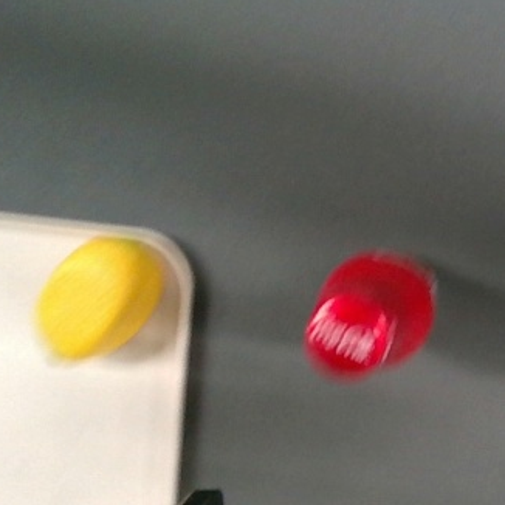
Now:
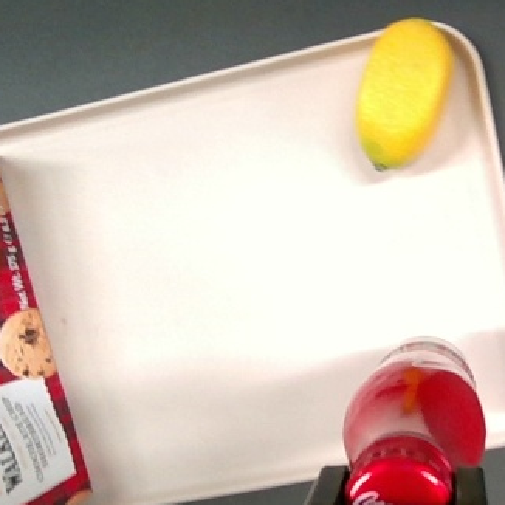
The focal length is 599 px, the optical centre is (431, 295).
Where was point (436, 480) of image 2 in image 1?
moved
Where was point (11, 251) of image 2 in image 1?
out of view
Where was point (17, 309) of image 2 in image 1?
out of view
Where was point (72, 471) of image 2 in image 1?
out of view
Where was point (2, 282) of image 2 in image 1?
out of view
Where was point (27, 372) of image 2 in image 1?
out of view
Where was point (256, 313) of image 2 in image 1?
out of view
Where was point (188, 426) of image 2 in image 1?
out of view
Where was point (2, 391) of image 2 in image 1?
out of view
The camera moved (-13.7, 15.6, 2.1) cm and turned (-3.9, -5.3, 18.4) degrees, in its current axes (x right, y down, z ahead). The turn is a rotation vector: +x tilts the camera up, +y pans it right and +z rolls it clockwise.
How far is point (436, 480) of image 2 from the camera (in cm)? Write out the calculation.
In image 1: it moved, so can't triangulate
Depth: about 13.5 cm
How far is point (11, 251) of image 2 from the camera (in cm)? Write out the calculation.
In image 1: out of view, so can't triangulate
Depth: about 36.8 cm
